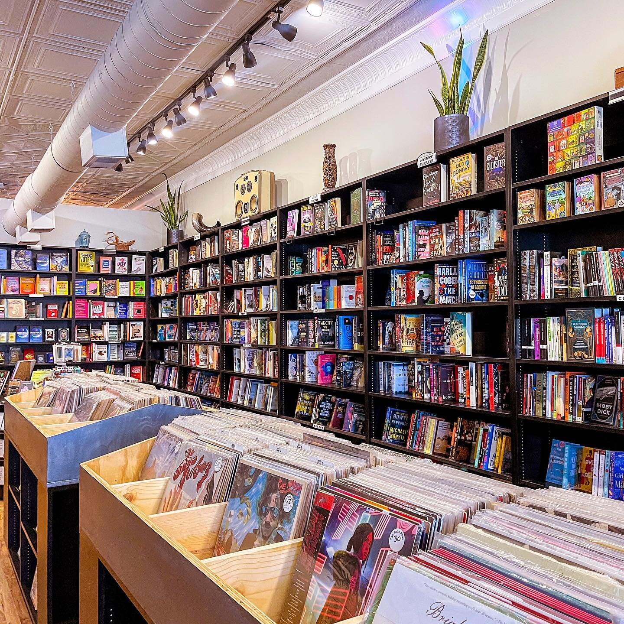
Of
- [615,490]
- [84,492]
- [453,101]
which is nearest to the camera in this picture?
[84,492]

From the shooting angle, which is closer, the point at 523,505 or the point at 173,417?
the point at 523,505

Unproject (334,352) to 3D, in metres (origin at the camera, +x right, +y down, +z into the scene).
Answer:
(0.16, 0.29, 4.12)

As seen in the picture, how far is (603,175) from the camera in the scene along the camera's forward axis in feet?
8.04

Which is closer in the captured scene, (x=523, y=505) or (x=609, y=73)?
(x=523, y=505)

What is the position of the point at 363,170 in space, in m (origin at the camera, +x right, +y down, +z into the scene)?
(0.38, -1.03, 4.21)

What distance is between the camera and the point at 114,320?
734 centimetres

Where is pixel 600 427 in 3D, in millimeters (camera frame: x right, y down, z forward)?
(1197, 480, 2383)

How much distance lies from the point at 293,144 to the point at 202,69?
3.47 feet

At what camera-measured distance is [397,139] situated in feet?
12.9

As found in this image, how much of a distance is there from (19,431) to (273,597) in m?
2.32

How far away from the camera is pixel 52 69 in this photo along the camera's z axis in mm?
4180

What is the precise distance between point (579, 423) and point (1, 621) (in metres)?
2.85

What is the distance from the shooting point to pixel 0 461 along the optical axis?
5430mm

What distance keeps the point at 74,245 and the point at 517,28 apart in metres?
5.76

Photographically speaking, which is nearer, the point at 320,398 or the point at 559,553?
the point at 559,553

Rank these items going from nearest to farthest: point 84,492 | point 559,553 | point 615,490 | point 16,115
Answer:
point 559,553, point 84,492, point 615,490, point 16,115

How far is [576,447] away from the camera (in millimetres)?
2588

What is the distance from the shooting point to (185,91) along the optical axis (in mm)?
4629

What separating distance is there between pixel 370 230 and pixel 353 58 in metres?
1.31

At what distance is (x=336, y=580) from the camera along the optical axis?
1.07 metres

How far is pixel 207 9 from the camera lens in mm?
2072

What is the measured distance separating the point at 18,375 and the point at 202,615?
17.0 feet
